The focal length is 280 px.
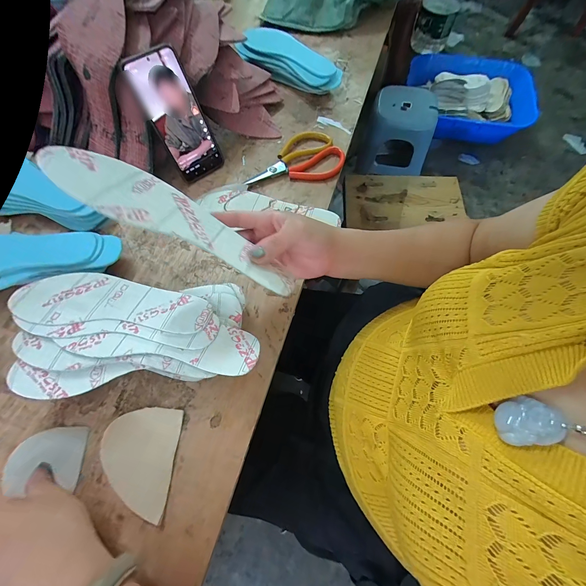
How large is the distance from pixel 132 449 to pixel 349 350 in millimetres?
278

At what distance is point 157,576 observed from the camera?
264 millimetres

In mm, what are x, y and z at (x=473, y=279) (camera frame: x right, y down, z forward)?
(146, -11, 227)

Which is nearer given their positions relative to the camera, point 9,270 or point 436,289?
point 436,289

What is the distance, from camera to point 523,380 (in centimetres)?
18.2

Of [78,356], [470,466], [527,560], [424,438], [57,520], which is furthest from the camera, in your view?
[78,356]

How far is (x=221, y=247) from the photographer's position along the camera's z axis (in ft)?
0.88

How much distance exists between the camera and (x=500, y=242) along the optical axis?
0.32 m

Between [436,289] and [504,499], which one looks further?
[436,289]

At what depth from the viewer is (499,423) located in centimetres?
18.2

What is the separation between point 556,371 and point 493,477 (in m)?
0.07

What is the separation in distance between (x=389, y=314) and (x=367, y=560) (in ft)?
1.08

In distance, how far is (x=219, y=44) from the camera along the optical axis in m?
0.44

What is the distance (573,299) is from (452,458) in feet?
0.41

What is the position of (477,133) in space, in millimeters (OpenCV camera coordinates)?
(914, -791, 1392)

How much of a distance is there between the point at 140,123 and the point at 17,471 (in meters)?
0.45

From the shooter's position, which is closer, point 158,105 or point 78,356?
point 78,356

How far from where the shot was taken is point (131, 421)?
31.5 centimetres

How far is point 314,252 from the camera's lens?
31.6cm

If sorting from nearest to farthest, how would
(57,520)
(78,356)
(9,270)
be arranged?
(57,520) < (78,356) < (9,270)

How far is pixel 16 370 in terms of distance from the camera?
301 millimetres

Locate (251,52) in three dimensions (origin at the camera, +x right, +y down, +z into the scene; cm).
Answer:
(-8.4, -47.9, 56.2)

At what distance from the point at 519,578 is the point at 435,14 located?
8.009 feet
